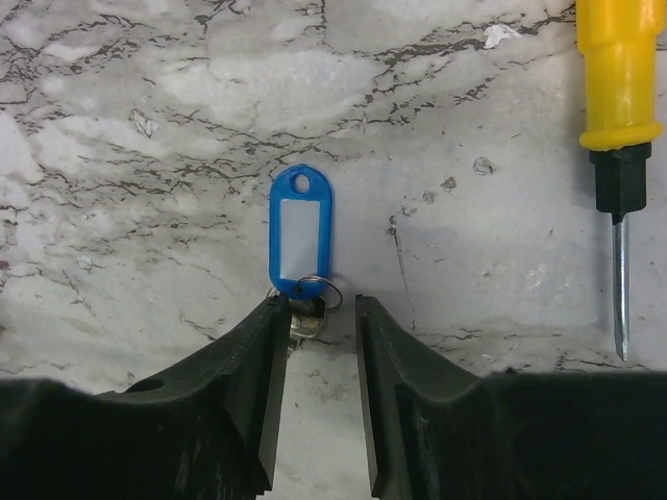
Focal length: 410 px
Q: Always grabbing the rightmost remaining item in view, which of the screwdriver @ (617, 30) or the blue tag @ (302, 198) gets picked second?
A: the blue tag
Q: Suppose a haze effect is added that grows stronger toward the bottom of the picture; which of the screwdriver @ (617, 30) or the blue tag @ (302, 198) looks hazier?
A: the blue tag
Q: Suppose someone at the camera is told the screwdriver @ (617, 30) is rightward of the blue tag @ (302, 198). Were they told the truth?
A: yes
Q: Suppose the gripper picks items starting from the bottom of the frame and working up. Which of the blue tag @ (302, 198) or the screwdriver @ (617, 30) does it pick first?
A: the blue tag
